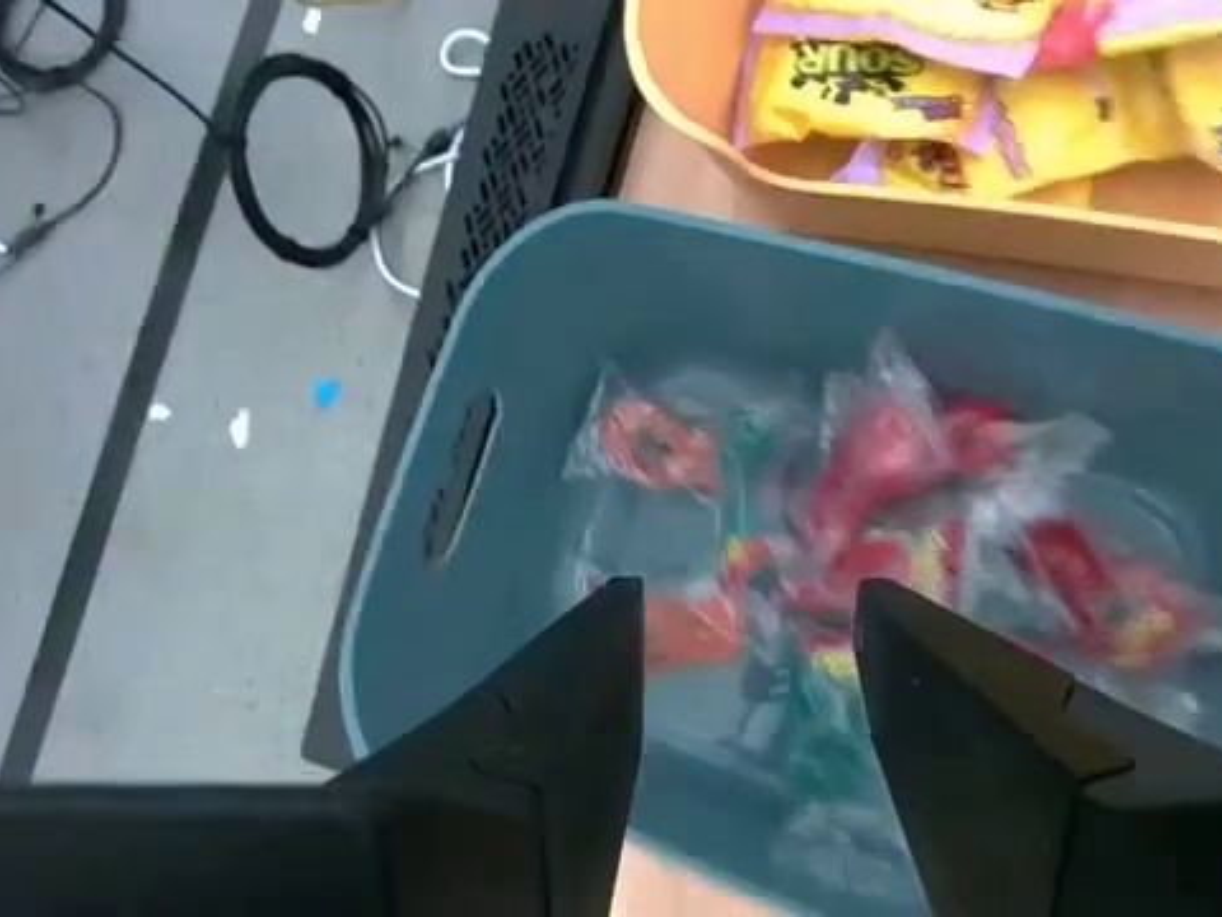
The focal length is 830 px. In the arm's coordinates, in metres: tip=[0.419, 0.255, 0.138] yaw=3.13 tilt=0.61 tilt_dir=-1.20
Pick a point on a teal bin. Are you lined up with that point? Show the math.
Teal bin: at (510, 332)
Where the gripper would land, going straight down: (846, 626)
Error right in the picture ≈ -0.075 m
Error up in the picture ≈ 0.071 m
Picture right, in the arm's axes = (cos(yaw), sin(yaw)) = (cos(3.13), sin(3.13)) = (-1.000, 0.012)
Picture up, in the arm's axes = (-sin(yaw), cos(yaw)) = (-0.012, -1.000)
Move = error right × picture right + error up × picture up = -0.075 × (-1.000, 0.012) + 0.071 × (-0.012, -1.000) = (0.074, -0.072) m
New position = tip + move = (0.419, 0.255) + (0.074, -0.072) = (0.493, 0.183) m
Distance to move = √(0.074² + (-0.072)²) = 0.103 m
Lined up (within 0.02 m)? 0.103 ≥ 0.02, so no
